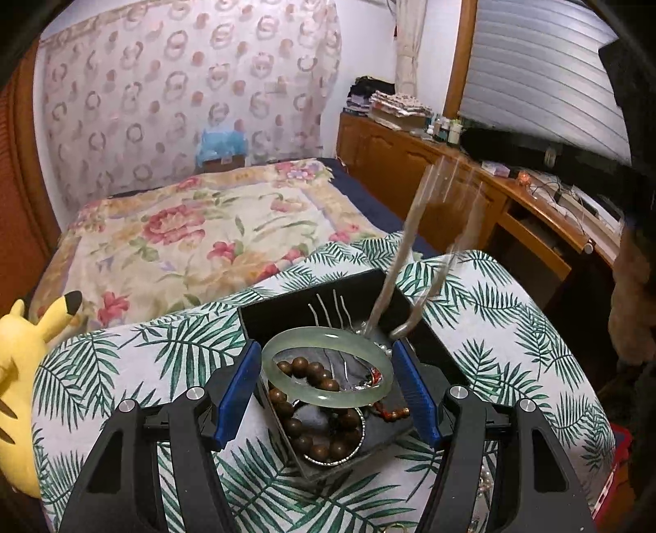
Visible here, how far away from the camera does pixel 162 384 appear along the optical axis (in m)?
0.171

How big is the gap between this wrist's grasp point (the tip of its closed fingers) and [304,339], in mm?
13

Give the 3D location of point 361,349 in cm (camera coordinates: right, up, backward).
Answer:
(1.8, -3.7, -12.9)

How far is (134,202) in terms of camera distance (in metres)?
0.878

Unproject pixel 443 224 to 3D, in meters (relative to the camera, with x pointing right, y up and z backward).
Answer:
(0.652, 0.311, -1.297)

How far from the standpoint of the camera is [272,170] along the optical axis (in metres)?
1.182

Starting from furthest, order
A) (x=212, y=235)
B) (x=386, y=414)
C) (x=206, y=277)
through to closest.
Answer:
(x=212, y=235) → (x=206, y=277) → (x=386, y=414)

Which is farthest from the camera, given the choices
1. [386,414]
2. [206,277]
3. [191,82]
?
[191,82]

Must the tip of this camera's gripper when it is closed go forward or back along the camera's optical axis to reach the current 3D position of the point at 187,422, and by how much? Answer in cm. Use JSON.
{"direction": "back", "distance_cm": 7.3}

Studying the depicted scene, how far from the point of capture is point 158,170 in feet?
4.660

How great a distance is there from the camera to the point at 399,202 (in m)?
1.567

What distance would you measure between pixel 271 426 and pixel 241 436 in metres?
0.025

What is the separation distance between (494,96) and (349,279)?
178.9 cm

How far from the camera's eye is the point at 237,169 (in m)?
1.141

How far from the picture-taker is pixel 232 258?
0.700 m

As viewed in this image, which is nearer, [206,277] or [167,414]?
[167,414]

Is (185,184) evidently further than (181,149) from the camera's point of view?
No

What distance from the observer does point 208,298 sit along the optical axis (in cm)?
56.5

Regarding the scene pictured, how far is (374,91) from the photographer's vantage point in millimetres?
1477

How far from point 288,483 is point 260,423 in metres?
0.053

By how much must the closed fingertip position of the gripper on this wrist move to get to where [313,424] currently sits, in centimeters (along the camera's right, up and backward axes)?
(-1.0, -7.5, -3.7)

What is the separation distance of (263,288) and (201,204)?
67.7cm

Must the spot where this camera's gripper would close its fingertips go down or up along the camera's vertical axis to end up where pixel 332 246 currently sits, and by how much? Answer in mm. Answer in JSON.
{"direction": "up", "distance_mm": 120}

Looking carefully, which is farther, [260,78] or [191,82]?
[260,78]

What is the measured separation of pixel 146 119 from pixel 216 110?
526 millimetres

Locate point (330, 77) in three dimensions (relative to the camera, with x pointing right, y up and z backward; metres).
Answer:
(0.021, 1.574, -1.505)

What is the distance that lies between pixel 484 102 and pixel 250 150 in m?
1.739
